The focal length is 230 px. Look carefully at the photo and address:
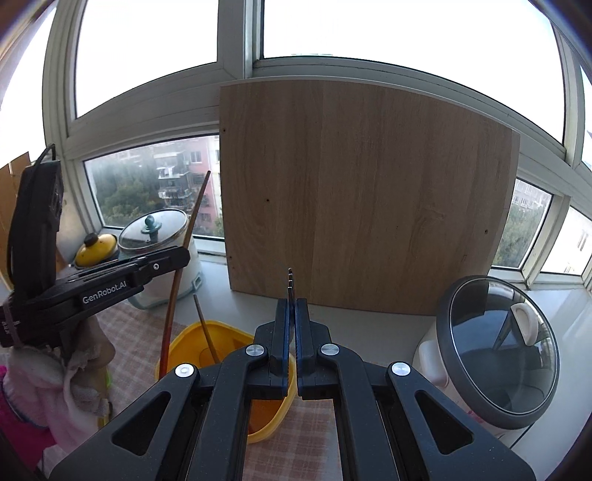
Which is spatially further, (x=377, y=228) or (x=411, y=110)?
(x=377, y=228)

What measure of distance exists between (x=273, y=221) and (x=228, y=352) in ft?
0.744

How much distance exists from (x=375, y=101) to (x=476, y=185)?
0.221 meters

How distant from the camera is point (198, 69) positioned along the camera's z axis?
30.6 centimetres

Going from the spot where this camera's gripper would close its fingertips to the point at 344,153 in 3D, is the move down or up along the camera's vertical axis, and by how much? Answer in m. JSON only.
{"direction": "up", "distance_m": 0.177}

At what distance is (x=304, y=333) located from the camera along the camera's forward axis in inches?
3.56

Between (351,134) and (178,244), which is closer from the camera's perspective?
(351,134)

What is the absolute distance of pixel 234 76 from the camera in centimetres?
31.3

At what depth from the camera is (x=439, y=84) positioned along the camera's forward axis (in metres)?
0.284

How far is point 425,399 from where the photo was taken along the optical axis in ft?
0.169

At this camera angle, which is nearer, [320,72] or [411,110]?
[411,110]

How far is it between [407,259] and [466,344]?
0.651 feet

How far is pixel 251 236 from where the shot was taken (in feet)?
1.362

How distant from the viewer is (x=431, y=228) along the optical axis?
33.7cm

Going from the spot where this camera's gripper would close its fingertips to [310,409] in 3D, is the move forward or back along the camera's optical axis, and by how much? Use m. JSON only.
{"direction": "forward", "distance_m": 0.144}

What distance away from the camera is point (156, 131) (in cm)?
38.3

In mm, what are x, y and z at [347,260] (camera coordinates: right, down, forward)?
(99, 25, 396)

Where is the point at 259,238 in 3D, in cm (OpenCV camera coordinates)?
(-6.0, -1.5, 41.4)

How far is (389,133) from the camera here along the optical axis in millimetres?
291

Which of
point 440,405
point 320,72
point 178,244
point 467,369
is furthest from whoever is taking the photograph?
point 178,244

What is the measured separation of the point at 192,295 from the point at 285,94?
0.439 metres

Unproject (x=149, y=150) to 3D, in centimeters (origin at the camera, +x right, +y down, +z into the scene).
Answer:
(-38.2, -25.6, 48.2)

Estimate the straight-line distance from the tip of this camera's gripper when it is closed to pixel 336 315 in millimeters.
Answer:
331

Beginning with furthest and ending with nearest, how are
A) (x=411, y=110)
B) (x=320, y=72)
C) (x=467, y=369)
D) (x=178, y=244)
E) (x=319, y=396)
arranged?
1. (x=178, y=244)
2. (x=320, y=72)
3. (x=411, y=110)
4. (x=467, y=369)
5. (x=319, y=396)

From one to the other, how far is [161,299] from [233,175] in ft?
0.988

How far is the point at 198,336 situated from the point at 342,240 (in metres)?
0.271

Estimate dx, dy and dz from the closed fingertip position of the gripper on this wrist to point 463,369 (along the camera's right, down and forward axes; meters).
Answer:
(0.186, 0.098, 0.040)
